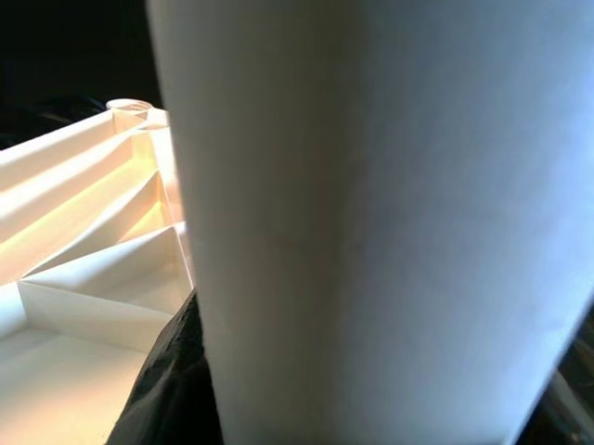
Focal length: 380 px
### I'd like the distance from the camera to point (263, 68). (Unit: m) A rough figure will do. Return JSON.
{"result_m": 0.04}

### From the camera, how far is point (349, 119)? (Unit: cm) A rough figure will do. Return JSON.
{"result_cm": 4}

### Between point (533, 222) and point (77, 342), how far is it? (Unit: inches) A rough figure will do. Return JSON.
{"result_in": 9}

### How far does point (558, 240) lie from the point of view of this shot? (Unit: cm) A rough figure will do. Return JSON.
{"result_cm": 5}

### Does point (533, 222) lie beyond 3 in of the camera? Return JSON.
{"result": false}

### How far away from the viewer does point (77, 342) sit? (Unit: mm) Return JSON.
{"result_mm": 209}

